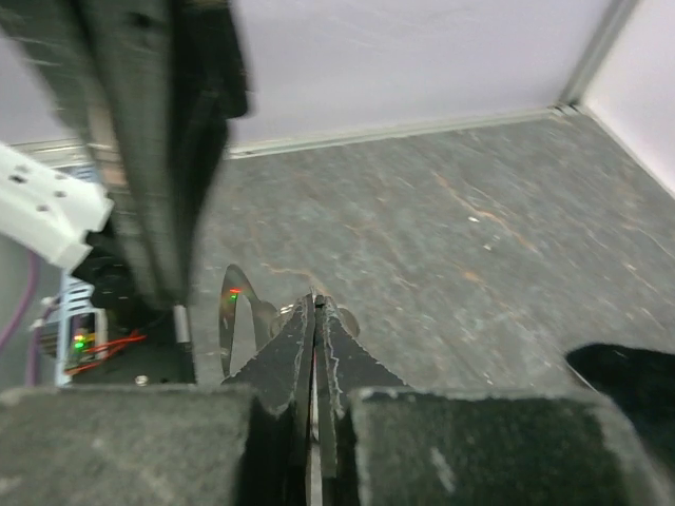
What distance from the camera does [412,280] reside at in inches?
21.50

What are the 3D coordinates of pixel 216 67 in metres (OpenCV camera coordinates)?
(-0.043, -0.065, 0.158)

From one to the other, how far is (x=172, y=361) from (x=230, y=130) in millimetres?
328

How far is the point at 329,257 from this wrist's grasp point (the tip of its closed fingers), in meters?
0.407

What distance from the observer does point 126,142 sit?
128 millimetres

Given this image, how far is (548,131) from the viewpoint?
2.480 feet

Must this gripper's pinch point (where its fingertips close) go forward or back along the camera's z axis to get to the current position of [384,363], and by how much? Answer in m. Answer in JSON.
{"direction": "forward", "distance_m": 0.328}

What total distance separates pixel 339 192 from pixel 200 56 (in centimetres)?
47.9

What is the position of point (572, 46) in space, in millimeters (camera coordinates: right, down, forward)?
(393, -346, 775)

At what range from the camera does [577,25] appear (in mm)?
741

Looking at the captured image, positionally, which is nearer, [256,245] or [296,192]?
[256,245]

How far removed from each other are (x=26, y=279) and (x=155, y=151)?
1.544ft

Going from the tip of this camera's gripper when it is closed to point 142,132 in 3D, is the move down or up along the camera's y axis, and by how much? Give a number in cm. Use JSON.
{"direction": "up", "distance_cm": 5.2}

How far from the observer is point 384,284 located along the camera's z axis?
0.539 meters

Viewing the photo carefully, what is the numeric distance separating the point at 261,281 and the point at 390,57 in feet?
1.326

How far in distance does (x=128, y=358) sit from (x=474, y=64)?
665 millimetres

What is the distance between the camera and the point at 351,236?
580 millimetres

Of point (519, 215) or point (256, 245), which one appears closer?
point (256, 245)

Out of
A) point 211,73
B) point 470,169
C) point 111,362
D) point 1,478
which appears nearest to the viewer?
point 1,478

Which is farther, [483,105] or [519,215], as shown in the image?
[483,105]

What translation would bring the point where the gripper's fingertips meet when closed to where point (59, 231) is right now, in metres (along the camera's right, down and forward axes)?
(-0.205, -0.034, 0.190)

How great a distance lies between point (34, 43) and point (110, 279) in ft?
0.924

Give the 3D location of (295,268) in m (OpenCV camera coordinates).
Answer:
(-0.050, 0.018, 0.541)

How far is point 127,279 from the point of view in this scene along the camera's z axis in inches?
14.49

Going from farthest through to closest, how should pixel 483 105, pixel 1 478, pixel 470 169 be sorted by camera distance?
pixel 483 105 → pixel 470 169 → pixel 1 478

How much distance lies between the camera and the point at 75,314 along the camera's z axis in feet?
1.556

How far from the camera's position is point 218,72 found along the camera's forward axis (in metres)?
0.160
